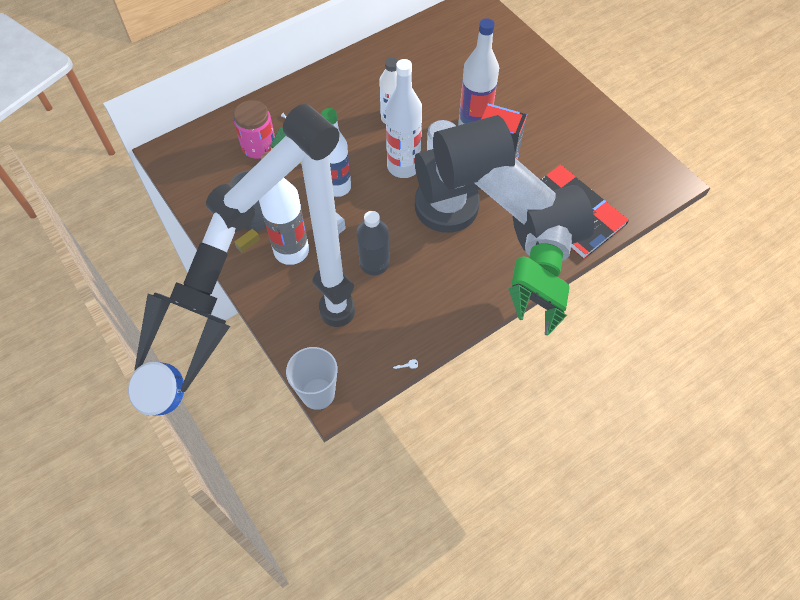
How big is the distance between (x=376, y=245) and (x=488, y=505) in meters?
1.093

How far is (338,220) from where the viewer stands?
1.559m

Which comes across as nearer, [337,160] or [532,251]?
[532,251]

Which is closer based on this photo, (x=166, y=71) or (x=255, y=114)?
(x=255, y=114)

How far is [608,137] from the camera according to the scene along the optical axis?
5.634ft

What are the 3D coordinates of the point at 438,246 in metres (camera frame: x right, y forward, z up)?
(0.083, 1.569, 0.115)

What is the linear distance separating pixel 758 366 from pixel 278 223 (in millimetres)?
1774

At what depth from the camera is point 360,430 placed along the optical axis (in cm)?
230.7

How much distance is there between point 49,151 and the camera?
9.385 feet

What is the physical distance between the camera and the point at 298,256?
153.0 cm

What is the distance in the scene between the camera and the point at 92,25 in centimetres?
320.7

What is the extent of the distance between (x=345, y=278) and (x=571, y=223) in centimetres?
43.1

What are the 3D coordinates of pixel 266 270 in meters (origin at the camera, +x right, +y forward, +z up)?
(-0.282, 1.541, 0.062)

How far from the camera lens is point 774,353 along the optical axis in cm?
243.5

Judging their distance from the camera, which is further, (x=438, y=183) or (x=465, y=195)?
(x=465, y=195)

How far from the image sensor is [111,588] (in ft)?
6.824

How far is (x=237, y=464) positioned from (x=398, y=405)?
1.749ft
